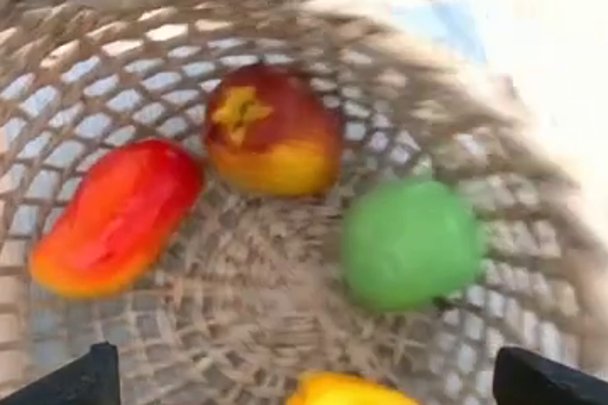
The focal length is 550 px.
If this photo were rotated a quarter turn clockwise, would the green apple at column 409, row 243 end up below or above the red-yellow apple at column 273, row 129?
below

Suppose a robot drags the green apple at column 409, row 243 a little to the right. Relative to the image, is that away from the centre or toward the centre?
away from the centre

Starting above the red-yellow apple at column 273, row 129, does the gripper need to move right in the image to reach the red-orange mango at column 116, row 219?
no

